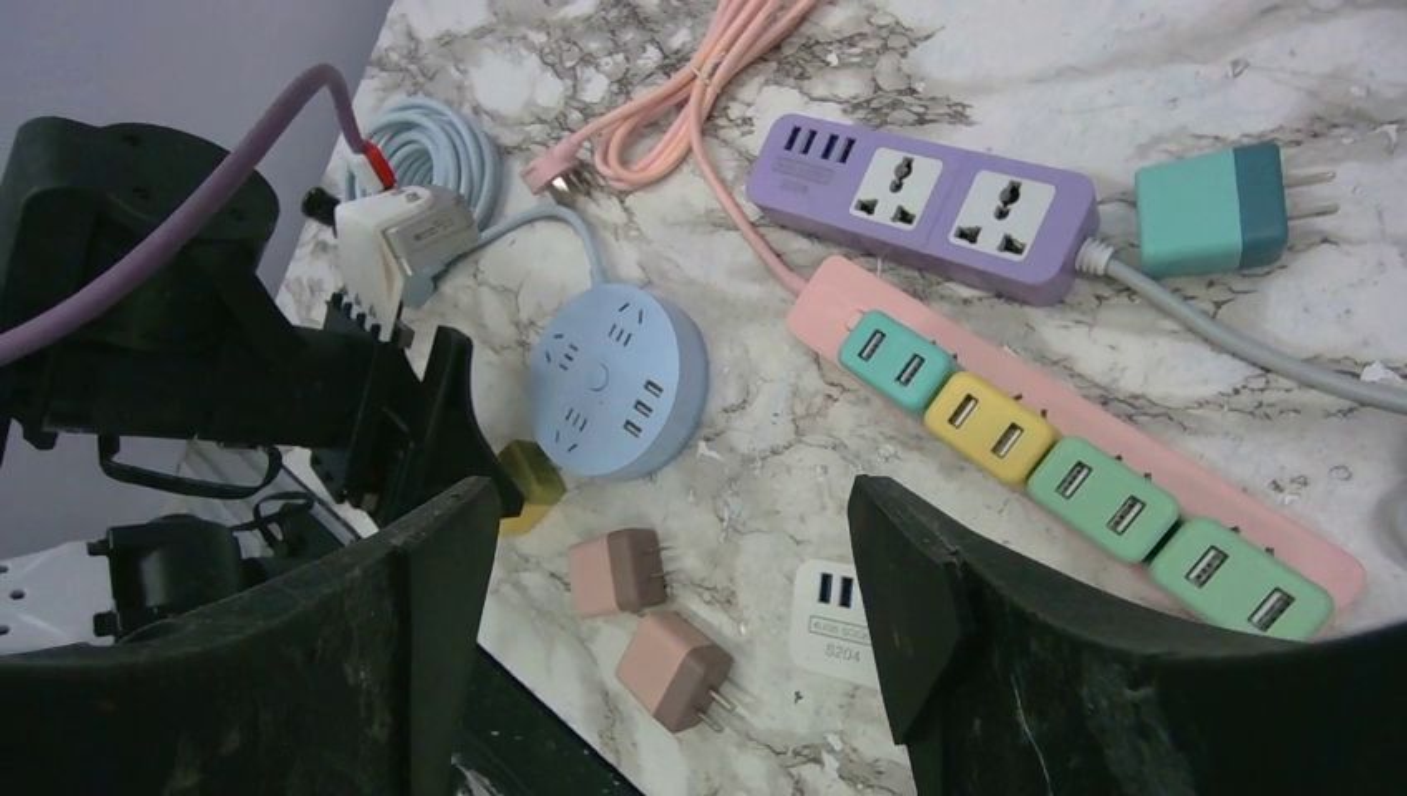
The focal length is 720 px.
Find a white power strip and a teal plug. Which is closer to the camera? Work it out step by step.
White power strip: at (833, 654), depth: about 30.3 cm
Teal plug: at (896, 360), depth: about 26.6 cm
Depths: 26.6 < 30.3
Answer: teal plug
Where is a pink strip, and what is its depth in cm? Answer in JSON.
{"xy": [847, 291], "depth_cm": 33.1}
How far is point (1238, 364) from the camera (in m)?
0.27
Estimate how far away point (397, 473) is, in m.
0.34
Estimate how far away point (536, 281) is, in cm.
47.7
